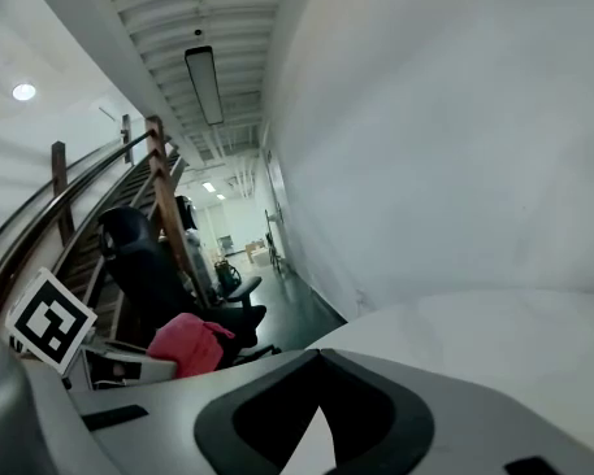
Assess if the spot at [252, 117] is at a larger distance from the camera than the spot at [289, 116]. yes
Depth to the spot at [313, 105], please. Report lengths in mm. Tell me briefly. Roughly 981 mm from the viewpoint.
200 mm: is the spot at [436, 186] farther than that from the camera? yes
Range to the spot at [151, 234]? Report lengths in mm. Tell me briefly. Around 674 mm.
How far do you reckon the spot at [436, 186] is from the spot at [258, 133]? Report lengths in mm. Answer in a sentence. I'd say 3265 mm.
